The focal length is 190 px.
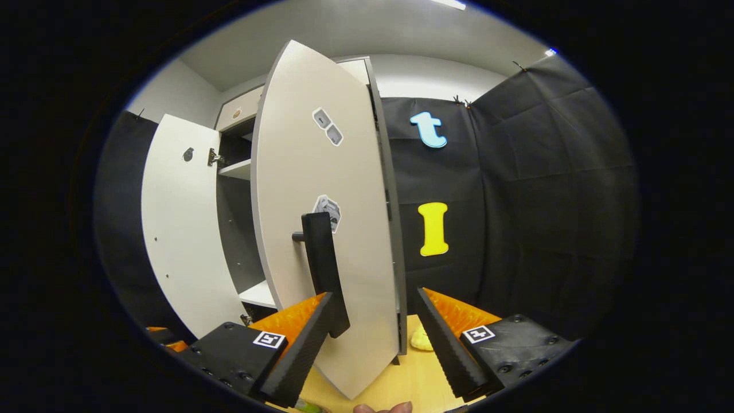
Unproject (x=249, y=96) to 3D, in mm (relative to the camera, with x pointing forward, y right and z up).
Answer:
(384, -376, 411)

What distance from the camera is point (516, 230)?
724 millimetres

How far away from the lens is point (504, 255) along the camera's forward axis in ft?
2.62

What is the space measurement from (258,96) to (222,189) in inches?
13.73

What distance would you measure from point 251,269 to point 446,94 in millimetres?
1704

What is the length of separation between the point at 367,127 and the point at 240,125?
0.41 m

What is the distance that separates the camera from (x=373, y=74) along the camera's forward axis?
0.37 meters

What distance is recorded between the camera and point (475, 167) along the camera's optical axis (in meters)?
0.98

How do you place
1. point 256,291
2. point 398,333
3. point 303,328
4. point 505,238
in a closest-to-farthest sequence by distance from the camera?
1. point 303,328
2. point 398,333
3. point 256,291
4. point 505,238

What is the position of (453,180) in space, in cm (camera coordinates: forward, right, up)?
(97.9, 49.4, 19.6)

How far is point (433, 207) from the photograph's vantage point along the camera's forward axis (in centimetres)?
97.7

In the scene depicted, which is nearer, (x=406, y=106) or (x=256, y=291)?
(x=256, y=291)

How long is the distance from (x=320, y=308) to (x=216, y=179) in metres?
0.54

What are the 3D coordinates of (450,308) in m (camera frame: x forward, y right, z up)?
(0.098, 0.055, -0.074)

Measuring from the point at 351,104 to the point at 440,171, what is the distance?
833 mm

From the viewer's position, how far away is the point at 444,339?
0.07 metres

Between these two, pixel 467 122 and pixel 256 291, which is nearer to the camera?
pixel 256 291

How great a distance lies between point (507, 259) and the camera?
774mm

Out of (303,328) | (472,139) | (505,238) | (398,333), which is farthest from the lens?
(472,139)

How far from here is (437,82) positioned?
108.4 cm

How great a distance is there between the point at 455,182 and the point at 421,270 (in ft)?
2.00

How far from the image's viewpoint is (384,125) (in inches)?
14.14

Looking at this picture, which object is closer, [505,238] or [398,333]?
[398,333]
